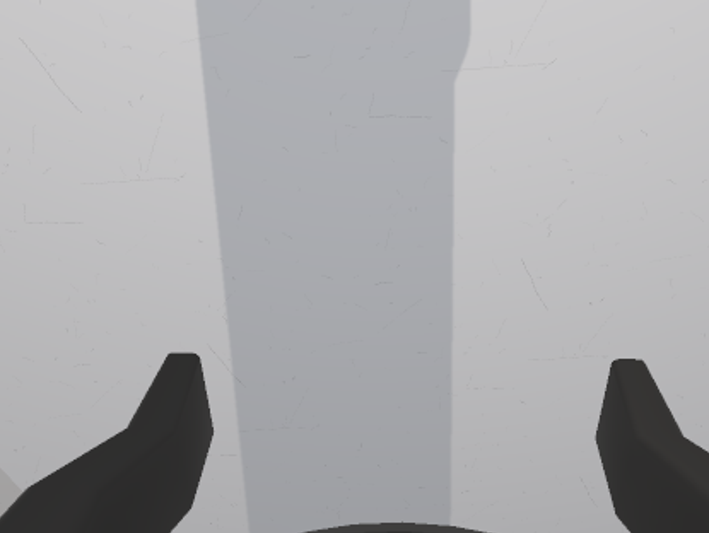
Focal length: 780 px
In this image, the depth of the point at (291, 173) is roughly 38.4 cm.
The point at (460, 23) has a depth from the camera of 34.1 cm.
Between the point at (603, 207) and the point at (429, 323), the distance is 11.3 cm.
The picture puts the point at (603, 207) at a depth of 39.0 cm.
The picture puts the point at (275, 340) at a depth of 44.4 cm.
